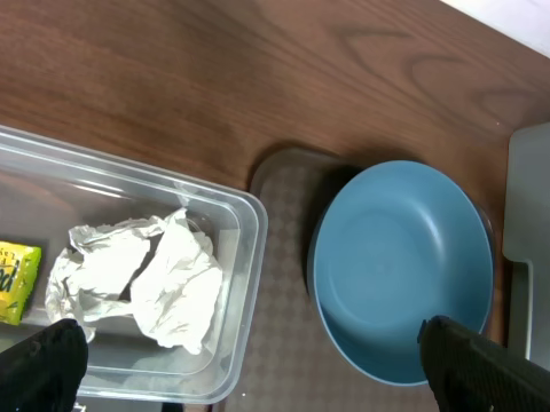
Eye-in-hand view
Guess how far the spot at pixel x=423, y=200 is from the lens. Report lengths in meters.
I'd estimate 0.398 meters.
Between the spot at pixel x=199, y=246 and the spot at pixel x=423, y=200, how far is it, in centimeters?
roughly 24.4 centimeters
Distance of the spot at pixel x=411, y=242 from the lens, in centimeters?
The depth is 40.8 centimeters.
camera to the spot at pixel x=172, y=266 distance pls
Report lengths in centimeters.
Looks like 28.2 centimeters.
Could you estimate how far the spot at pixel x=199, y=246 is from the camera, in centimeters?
Maybe 28.2 centimeters.
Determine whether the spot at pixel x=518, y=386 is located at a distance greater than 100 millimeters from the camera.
no
